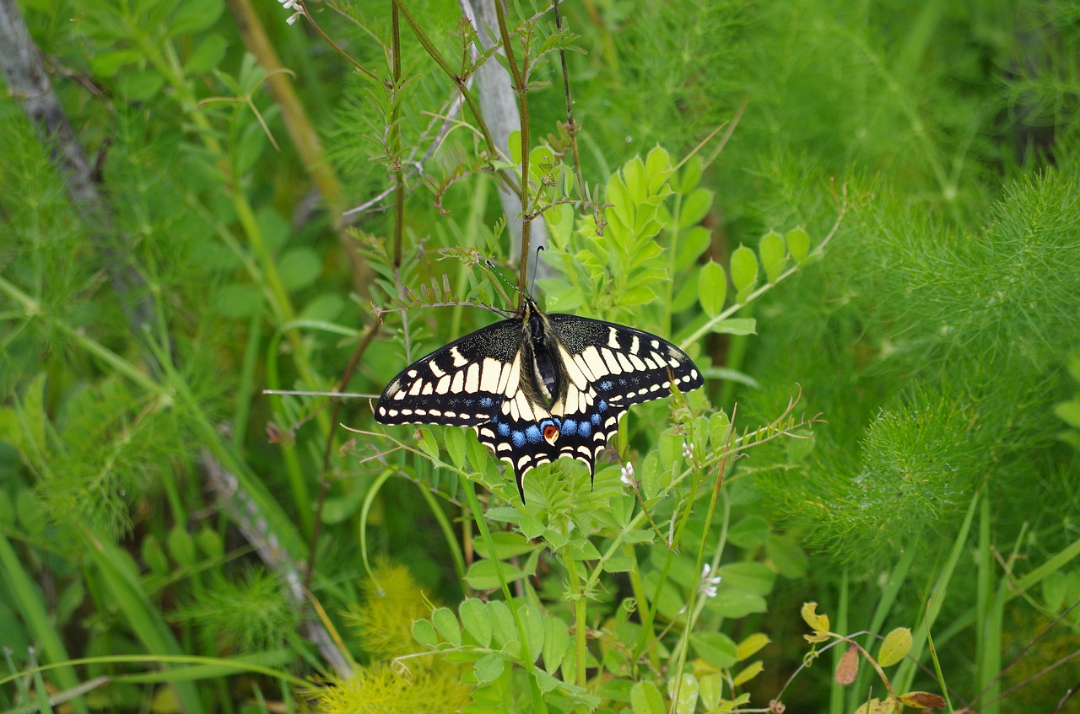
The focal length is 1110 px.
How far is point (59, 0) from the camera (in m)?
0.320
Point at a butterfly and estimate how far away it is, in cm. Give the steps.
Pixel: (537, 384)
Endpoints: (375, 406), (699, 371)
Span in the image = √((699 − 375)² + (406 − 371)²) = 326 px
Actual span ≈ 7.3 cm
Distance = focal length × actual span ÷ span in the image = 1110 × 7.3 ÷ 326 = 24.9 cm
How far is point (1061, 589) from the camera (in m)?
0.260
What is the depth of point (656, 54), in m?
0.325
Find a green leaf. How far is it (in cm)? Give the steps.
Pixel: (736, 603)
Endpoints: (705, 603), (764, 603)
Span in the image = 764 − 705 = 59 px
Actual span ≈ 1.4 cm
Distance = focal length × actual span ÷ span in the image = 1110 × 1.4 ÷ 59 = 26.3 cm
